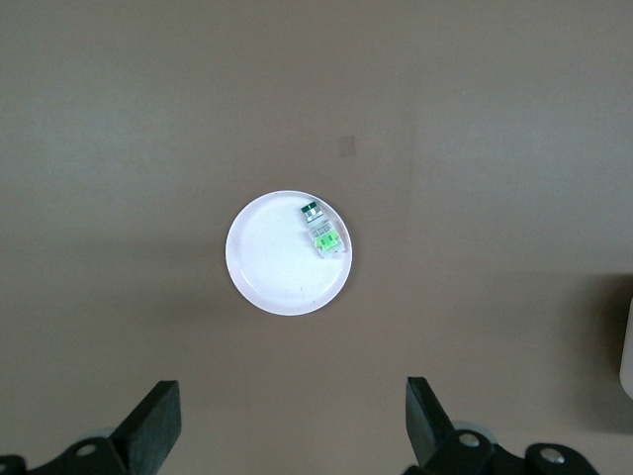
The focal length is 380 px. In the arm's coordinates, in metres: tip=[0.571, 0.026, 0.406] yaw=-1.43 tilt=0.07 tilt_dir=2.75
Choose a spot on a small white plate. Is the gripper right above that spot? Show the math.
Small white plate: at (278, 269)
Going straight down, the gripper lands at: (321, 246)
Gap right in the picture ~ -0.067 m
Gap up in the picture ~ -0.039 m
Picture right, in the arm's axes = (cos(yaw), sin(yaw)) = (cos(-1.43), sin(-1.43)) = (0.140, -0.990)
Picture up, in the arm's axes = (-sin(yaw), cos(yaw)) = (0.990, 0.140)
Move = gap right * picture right + gap up * picture up = -0.067 * (0.140, -0.990) + (-0.039) * (0.990, 0.140) = (-0.048, 0.061) m
New position = tip + move = (0.571, 0.026) + (-0.048, 0.061) = (0.523, 0.087) m
Length of the move = sqrt((-0.048)**2 + 0.061**2) = 0.078 m
Lined up (within 0.02 m)? 0.078 >= 0.02, so no
